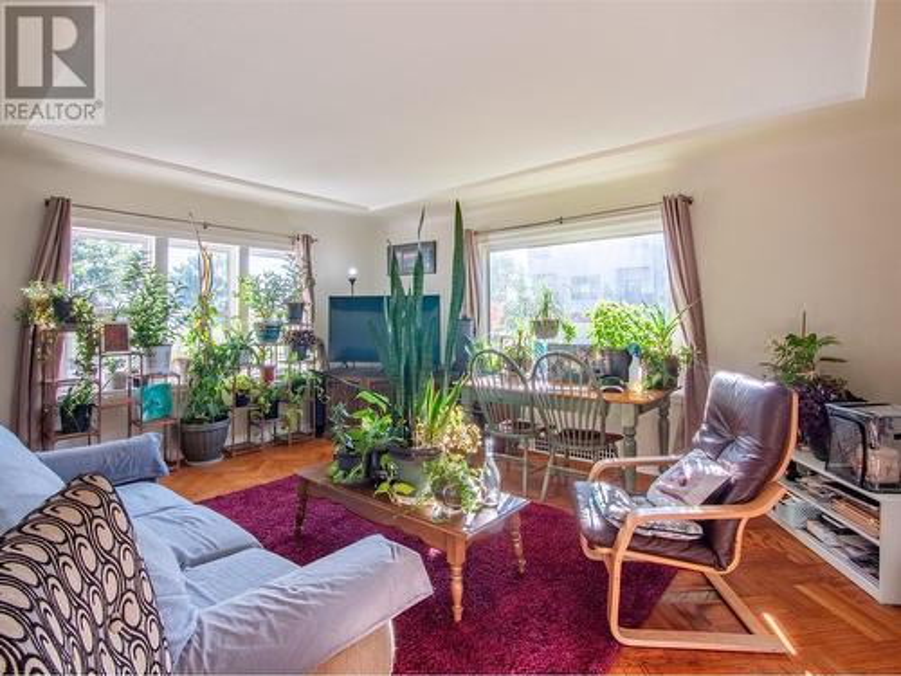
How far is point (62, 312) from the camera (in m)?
3.18
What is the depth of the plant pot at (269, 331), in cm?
428.5
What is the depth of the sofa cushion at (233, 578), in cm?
150.6
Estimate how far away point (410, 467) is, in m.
1.99
